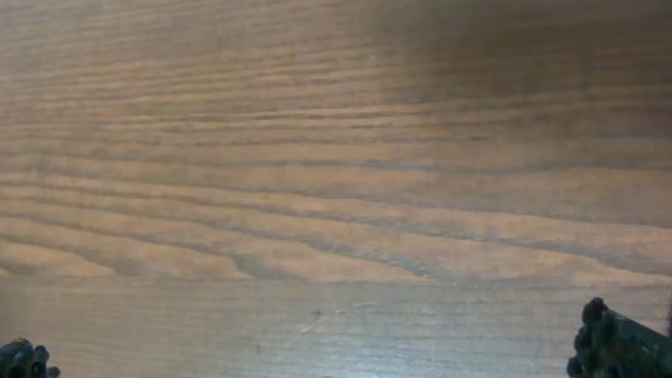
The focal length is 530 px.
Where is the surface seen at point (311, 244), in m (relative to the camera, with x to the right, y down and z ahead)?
(-0.013, 0.029, 0.282)

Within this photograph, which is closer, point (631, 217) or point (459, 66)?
point (631, 217)

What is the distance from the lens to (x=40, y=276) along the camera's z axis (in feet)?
1.066

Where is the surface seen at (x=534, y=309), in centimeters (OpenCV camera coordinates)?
(8.9, 5.4, 25.0)

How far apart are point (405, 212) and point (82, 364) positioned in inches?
8.29

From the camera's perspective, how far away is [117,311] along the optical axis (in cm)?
30.7

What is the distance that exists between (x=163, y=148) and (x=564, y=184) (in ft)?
0.716

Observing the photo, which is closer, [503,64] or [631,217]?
[631,217]

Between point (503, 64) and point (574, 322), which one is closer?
point (574, 322)

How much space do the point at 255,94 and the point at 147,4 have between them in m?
0.105

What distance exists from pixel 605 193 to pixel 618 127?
3.1 cm

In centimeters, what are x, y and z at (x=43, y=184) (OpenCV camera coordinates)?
(-19.3, -0.3, 33.5)

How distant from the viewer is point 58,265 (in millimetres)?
323

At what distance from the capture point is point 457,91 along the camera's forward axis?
0.273 metres

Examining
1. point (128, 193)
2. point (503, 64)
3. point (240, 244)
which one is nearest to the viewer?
point (503, 64)

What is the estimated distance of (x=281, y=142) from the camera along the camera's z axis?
29.4 cm

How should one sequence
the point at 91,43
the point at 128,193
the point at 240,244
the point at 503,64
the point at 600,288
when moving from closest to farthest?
the point at 600,288, the point at 503,64, the point at 240,244, the point at 128,193, the point at 91,43

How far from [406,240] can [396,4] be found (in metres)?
0.127

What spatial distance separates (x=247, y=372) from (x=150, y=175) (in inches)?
5.05

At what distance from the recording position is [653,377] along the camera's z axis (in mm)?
76

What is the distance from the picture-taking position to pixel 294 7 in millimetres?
304

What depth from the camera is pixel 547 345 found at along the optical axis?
24.7cm

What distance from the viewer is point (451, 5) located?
0.920 feet
